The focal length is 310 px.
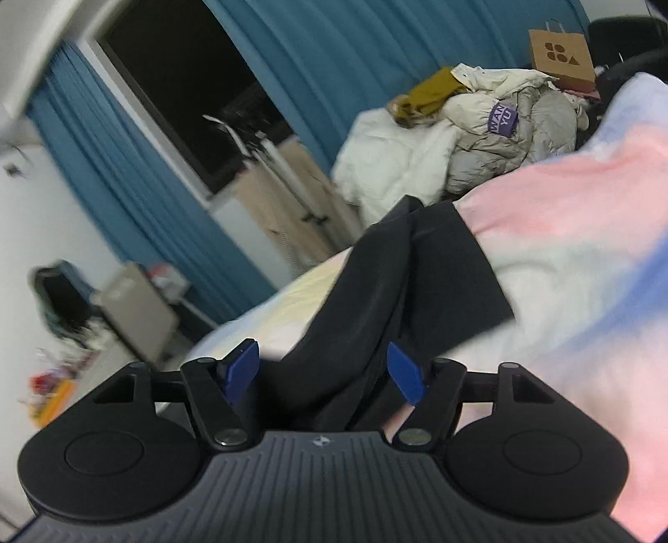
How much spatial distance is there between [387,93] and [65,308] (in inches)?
78.04

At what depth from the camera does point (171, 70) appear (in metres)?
1.347

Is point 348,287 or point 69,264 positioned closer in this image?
point 348,287

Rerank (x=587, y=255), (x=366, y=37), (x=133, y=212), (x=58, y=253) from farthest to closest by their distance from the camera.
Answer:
(x=133, y=212) → (x=58, y=253) → (x=366, y=37) → (x=587, y=255)

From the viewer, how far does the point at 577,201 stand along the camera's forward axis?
0.266 m

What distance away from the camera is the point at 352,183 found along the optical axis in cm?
110.0

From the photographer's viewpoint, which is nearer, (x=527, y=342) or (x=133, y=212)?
(x=527, y=342)

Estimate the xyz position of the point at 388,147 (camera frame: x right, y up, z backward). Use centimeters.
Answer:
(22.5, 43.3, -102.4)

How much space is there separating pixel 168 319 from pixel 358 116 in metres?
1.275

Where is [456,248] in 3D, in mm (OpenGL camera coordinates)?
(164, 27, -359)

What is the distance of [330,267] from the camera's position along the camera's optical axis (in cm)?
57.6

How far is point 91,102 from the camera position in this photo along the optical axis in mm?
1297

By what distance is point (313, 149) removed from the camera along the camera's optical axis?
1.379m

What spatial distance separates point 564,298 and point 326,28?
4.707ft

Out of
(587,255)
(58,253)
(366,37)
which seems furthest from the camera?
(58,253)

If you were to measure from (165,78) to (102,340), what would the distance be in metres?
1.466

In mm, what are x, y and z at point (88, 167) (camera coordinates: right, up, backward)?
(-1543, 669, -1506)

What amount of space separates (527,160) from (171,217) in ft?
5.865

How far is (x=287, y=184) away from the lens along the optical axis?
4.586 ft

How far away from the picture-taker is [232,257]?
5.849ft

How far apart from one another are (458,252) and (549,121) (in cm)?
78.2

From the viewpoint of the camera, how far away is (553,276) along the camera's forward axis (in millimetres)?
250

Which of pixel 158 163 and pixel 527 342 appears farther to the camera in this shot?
pixel 158 163
